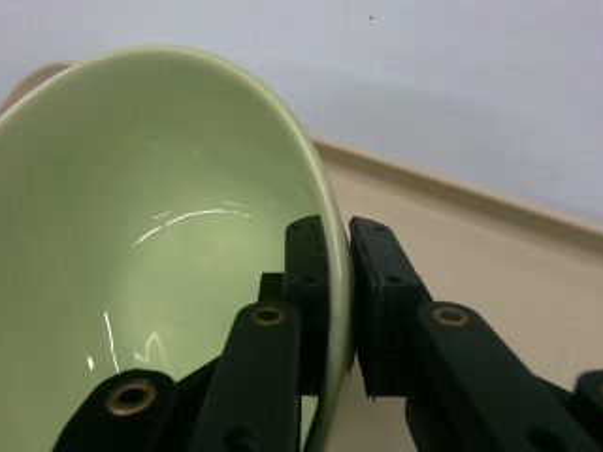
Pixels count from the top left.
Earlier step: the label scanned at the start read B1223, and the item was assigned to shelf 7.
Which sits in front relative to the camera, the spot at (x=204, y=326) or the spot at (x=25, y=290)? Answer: The spot at (x=25, y=290) sits closer.
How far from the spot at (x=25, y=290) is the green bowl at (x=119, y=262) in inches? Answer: Just about 1.0 in.
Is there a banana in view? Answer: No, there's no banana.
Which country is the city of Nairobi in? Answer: Kenya
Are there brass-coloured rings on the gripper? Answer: Yes, there are.
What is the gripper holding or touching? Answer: The gripper is holding the rim of a light green bowl.
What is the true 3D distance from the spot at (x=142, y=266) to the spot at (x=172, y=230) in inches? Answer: 0.6 in
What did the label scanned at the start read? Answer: The label read B1223.
